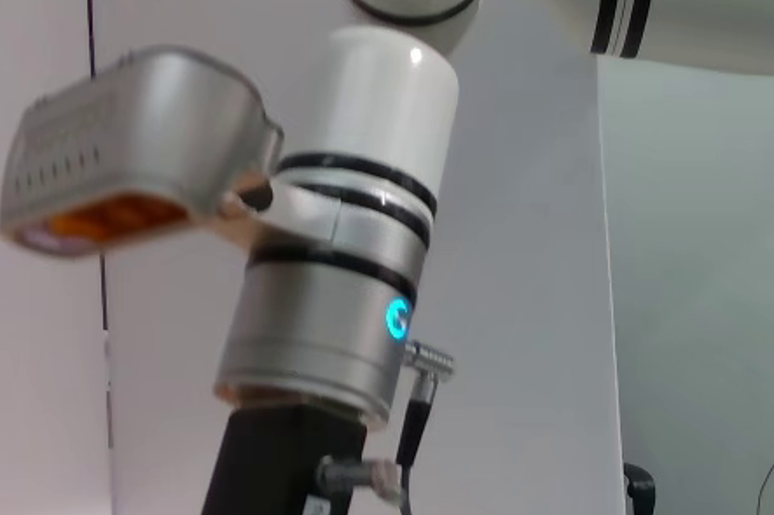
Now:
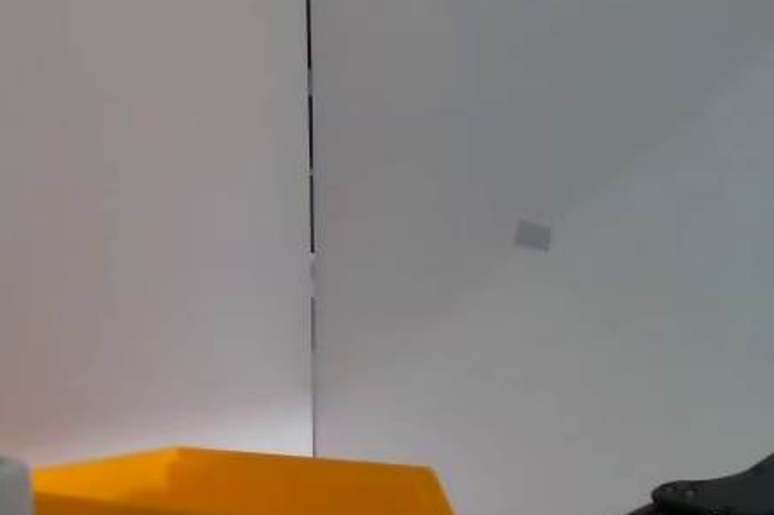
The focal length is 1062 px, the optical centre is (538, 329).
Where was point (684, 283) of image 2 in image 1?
[508, 353]
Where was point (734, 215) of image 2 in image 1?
[555, 281]
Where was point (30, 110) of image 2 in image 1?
out of view
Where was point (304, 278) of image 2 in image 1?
[98, 369]
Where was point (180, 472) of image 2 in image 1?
out of view
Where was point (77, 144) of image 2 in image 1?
out of view
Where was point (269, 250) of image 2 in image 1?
[53, 342]
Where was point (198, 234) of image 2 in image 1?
out of view
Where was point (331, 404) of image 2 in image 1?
[133, 505]
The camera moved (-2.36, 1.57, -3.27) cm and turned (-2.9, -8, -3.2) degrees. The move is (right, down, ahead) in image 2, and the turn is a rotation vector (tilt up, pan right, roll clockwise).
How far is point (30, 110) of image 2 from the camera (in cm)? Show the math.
Match in image 1: out of view, so can't triangulate
Estimated depth ≈ 62.0 cm
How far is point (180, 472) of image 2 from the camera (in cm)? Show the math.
Match in image 1: out of view, so can't triangulate
Estimated depth ≈ 60.7 cm
